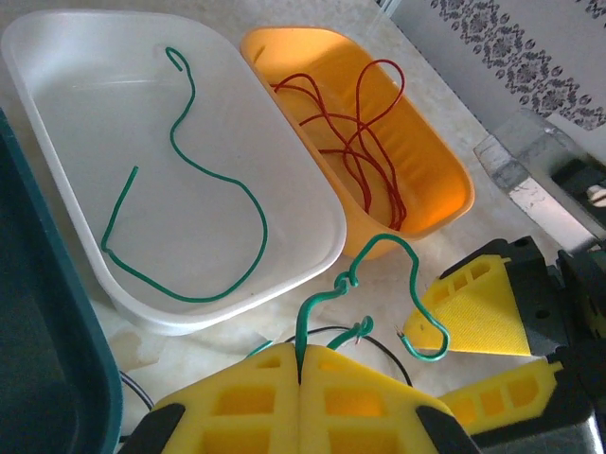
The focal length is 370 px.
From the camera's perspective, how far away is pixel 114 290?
0.572 feet

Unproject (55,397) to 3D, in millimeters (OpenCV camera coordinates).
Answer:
(-127, 88, 194)

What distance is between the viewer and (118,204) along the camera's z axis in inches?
10.34

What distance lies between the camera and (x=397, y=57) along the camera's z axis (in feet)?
1.915

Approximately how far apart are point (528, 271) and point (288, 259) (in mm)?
175

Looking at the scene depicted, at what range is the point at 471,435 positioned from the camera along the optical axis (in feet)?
0.416

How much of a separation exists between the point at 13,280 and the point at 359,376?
225 mm

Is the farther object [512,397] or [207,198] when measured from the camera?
[207,198]

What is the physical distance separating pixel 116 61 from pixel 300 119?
0.593 ft

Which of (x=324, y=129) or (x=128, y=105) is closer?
(x=128, y=105)

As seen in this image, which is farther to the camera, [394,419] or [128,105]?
[128,105]

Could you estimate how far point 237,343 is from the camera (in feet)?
0.830

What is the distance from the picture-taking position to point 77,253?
9.04 inches

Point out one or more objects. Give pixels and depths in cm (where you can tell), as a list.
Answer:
- white tray [57, 48]: 26.2 cm
- green cable [383, 235]
- orange tray [445, 184]: 37.4 cm

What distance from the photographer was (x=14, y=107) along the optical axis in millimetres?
272

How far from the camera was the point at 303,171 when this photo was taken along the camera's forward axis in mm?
281

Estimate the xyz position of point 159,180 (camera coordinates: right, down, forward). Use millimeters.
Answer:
(-106, -39, 288)

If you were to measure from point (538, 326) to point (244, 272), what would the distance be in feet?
0.609
